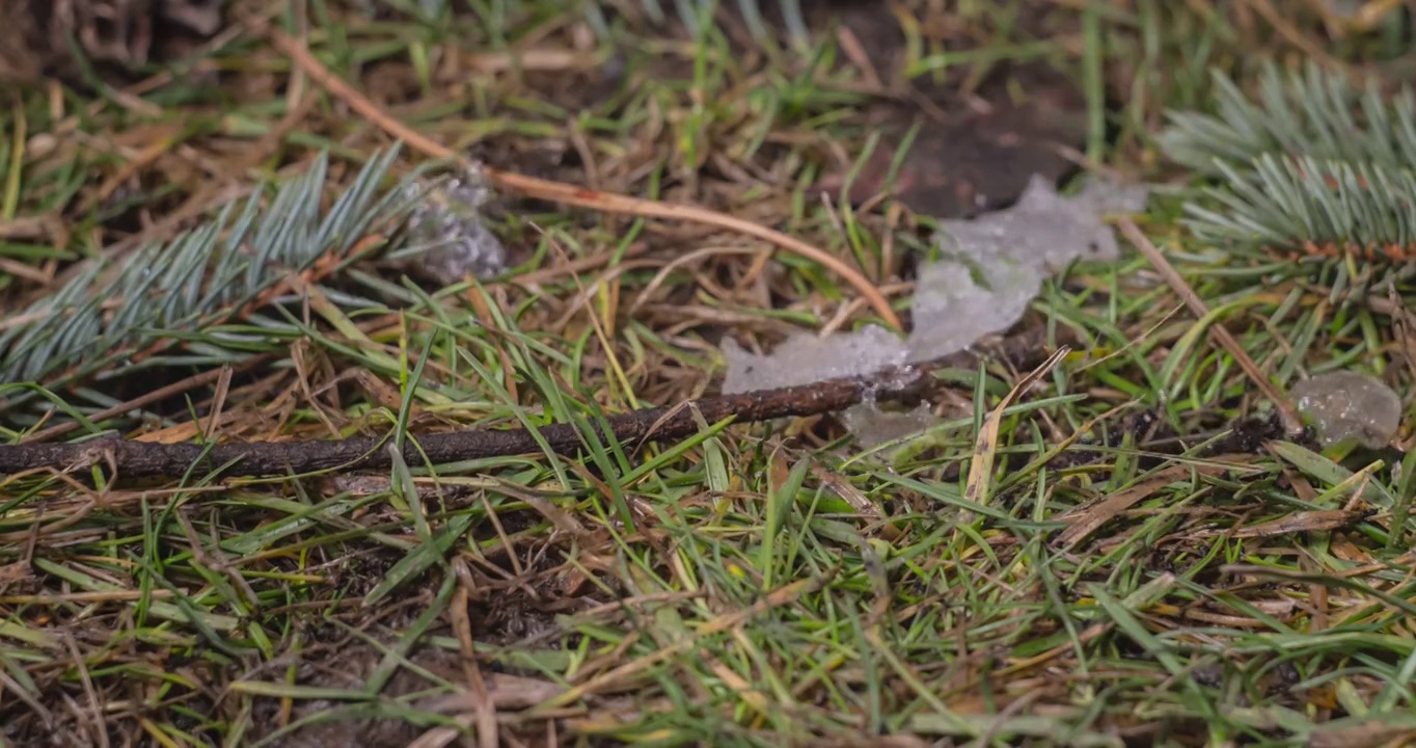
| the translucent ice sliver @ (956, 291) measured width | 2.1cm. |
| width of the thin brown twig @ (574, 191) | 0.3cm. |
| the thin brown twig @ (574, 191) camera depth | 28.3cm. |
